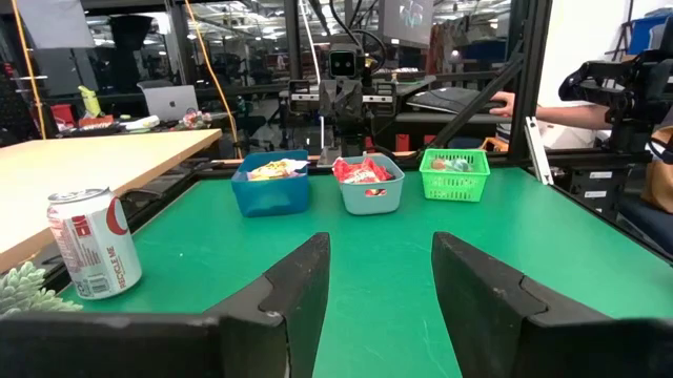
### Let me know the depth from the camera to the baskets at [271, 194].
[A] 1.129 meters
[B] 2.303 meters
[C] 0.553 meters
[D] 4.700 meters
C

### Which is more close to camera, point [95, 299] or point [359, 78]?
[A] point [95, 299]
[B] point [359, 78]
A

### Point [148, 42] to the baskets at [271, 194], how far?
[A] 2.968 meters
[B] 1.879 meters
A

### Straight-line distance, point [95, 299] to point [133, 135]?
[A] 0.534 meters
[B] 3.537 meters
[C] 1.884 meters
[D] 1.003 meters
D

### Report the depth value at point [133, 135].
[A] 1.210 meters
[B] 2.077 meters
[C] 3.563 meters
A

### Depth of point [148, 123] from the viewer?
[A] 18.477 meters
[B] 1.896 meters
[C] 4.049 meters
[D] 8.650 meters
B

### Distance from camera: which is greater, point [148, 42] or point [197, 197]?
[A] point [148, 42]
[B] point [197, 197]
A

